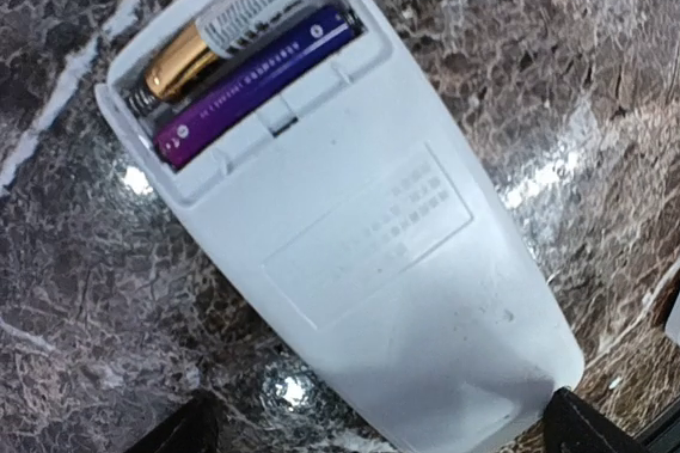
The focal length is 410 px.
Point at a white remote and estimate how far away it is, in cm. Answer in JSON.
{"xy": [359, 250], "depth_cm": 7.6}
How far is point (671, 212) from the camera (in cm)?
10.9
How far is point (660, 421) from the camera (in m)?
0.13
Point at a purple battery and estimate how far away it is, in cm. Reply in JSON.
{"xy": [257, 77], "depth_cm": 6.8}
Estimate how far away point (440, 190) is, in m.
0.08
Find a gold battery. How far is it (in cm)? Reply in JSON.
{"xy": [227, 30], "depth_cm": 6.3}
